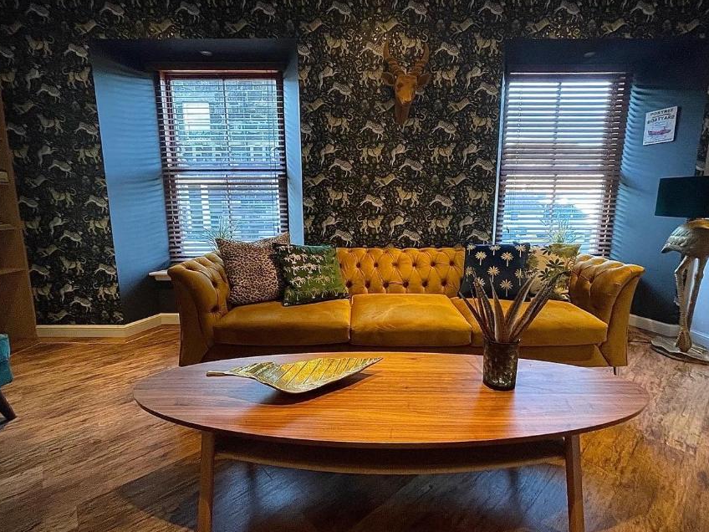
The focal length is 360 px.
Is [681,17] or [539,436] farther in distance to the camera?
[681,17]

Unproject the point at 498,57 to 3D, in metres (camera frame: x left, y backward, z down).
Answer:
(-1.17, -2.91, -1.69)

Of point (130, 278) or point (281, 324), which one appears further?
point (130, 278)

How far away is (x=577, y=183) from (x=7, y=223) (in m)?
5.04

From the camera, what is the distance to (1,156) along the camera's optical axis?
9.77 ft

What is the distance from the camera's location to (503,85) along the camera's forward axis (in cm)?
330

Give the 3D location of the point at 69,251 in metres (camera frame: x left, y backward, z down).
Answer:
(2.44, -3.17, -0.13)

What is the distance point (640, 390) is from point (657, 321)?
98.2 inches

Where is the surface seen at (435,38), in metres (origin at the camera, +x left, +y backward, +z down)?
(-0.65, -2.91, -1.83)

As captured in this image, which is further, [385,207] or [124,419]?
[385,207]

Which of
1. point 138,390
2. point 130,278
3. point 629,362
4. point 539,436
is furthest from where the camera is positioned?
point 130,278

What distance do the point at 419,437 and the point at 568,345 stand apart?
62.4 inches

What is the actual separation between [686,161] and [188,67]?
14.5 ft

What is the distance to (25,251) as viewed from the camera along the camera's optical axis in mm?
3137

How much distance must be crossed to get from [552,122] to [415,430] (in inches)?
132

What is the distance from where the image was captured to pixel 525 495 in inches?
58.6

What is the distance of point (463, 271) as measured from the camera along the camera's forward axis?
2.78 meters

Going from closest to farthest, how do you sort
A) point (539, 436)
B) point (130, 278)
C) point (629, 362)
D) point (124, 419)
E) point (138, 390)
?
point (539, 436) < point (138, 390) < point (124, 419) < point (629, 362) < point (130, 278)

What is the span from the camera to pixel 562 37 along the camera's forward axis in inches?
113

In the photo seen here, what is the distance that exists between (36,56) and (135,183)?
1.14m

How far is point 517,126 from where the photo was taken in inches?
133

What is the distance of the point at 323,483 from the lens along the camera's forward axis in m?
1.59

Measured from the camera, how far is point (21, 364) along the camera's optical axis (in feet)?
9.01
